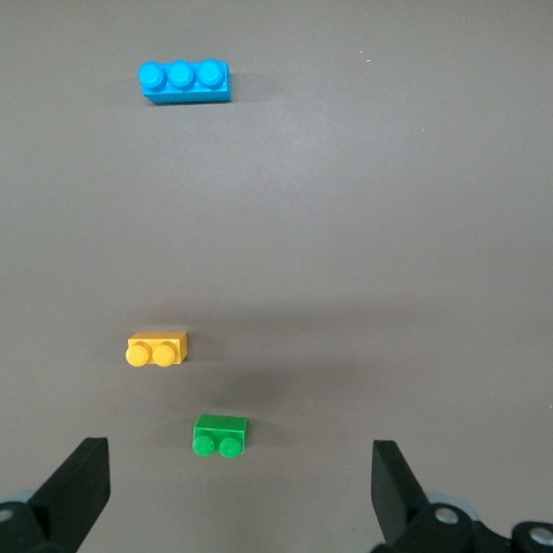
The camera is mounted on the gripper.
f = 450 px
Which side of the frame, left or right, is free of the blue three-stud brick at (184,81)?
Right.
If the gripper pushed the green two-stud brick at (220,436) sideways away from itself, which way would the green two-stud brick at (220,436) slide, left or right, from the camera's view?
Left.
